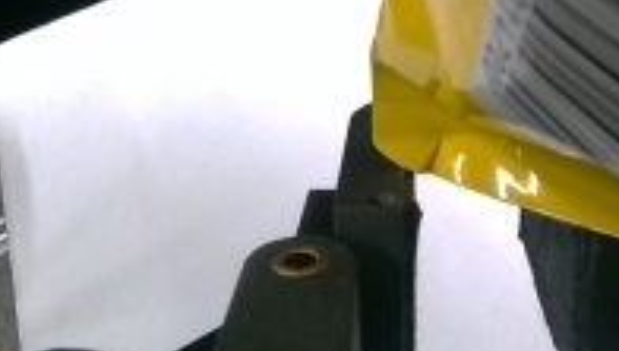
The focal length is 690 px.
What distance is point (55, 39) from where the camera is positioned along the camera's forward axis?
0.39 metres

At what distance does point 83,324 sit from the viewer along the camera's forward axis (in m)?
0.26

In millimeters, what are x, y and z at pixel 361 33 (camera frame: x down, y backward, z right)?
(-68, -324, 25)

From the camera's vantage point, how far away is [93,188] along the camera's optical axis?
30.7 centimetres

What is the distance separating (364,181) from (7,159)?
0.944 ft

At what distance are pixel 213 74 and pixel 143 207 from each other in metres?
0.08

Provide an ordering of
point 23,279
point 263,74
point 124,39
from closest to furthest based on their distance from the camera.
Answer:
point 23,279, point 263,74, point 124,39

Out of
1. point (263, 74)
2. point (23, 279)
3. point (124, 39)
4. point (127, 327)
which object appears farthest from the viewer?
point (124, 39)

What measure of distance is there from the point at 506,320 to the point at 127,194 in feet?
0.54

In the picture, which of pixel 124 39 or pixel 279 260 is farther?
pixel 124 39

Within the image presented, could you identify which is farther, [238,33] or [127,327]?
[238,33]

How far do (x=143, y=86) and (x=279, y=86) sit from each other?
0.07 meters

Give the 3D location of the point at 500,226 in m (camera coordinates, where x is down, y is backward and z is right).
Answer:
(0.018, -0.236, 0.067)

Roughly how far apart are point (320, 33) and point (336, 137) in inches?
2.79

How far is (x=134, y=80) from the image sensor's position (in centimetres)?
34.7

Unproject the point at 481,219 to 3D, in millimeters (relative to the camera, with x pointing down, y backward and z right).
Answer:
(16, -240, 61)

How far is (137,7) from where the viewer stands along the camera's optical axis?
388mm

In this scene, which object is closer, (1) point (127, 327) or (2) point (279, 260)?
(2) point (279, 260)

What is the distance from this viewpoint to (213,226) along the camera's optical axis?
275 mm

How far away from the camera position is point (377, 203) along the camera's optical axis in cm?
7.9

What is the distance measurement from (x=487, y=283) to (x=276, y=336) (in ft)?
0.57

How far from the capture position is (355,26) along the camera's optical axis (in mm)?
329

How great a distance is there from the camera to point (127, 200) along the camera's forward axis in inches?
11.68
